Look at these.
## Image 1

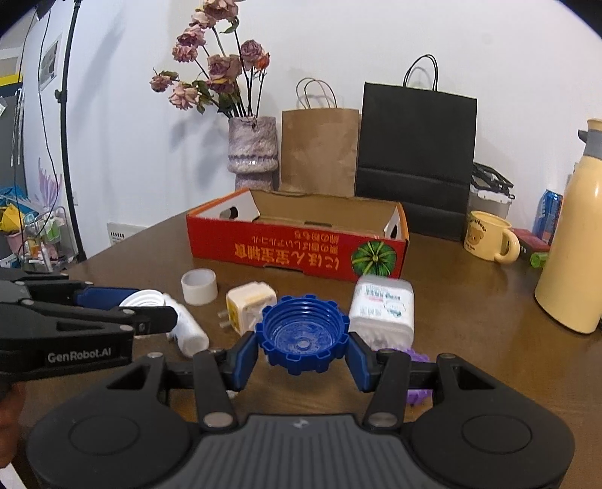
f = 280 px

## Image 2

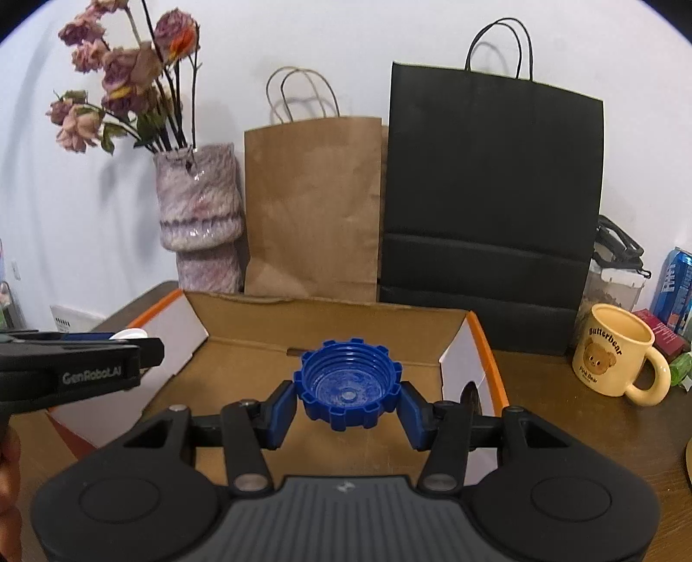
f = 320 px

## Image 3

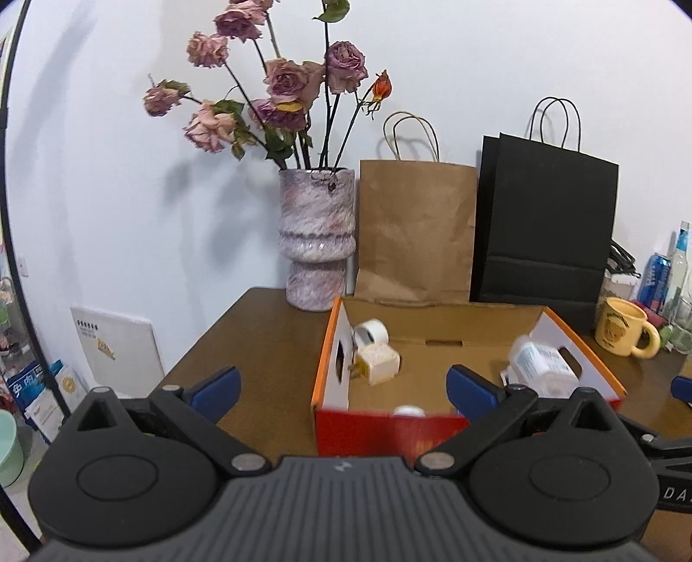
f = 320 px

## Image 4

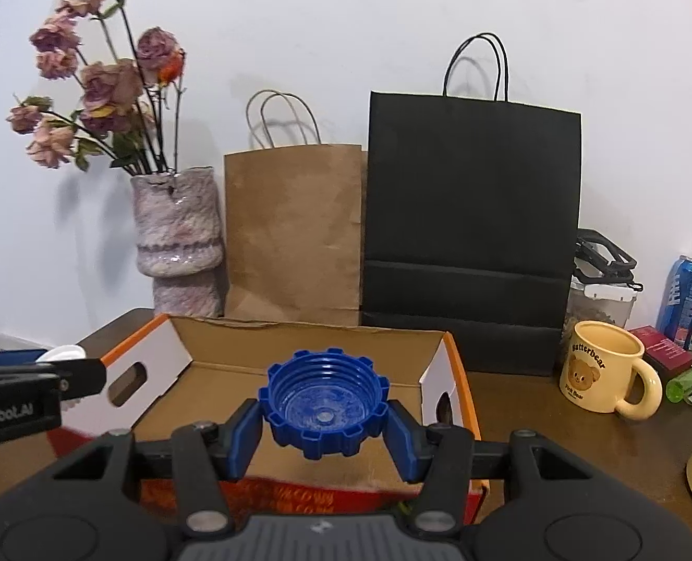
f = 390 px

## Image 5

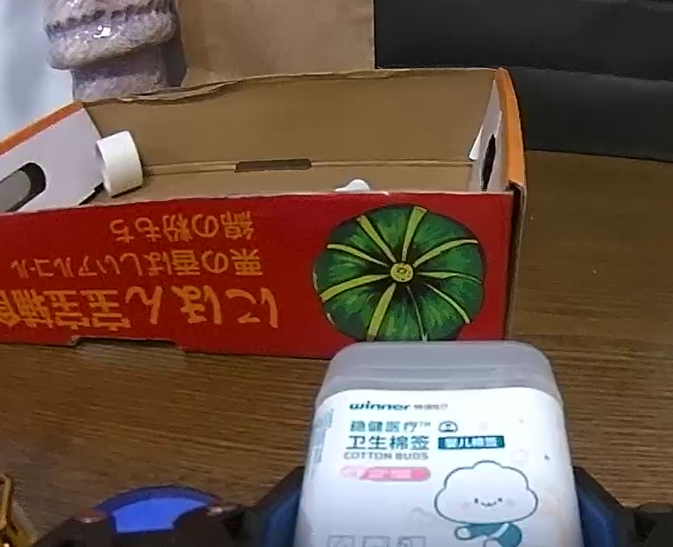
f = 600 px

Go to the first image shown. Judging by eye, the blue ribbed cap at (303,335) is 15.0 cm from the camera.
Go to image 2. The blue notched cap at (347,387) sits 14.9 cm from the camera.
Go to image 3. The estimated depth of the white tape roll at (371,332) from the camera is 42.0 cm.
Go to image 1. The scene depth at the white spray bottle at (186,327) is 23.9 cm.
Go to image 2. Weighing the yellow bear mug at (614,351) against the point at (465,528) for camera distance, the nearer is the point at (465,528).
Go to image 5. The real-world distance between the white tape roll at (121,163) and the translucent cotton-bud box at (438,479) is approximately 37.2 cm.
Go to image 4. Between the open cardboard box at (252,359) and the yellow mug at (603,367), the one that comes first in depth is the yellow mug.
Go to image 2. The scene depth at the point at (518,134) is 26.7 cm.
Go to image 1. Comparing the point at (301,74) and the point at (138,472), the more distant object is the point at (301,74).
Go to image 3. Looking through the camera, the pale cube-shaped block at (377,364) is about 37.0 cm away.
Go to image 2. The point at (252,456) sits 6.7 cm from the camera.
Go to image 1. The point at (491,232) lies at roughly 44.8 cm from the camera.
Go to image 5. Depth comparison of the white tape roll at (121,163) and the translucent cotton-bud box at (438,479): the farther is the white tape roll.
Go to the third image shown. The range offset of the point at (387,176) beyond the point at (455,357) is 8.8 cm.
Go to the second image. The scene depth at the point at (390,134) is 30.5 cm.
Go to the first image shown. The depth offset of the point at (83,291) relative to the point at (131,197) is -84.9 cm.
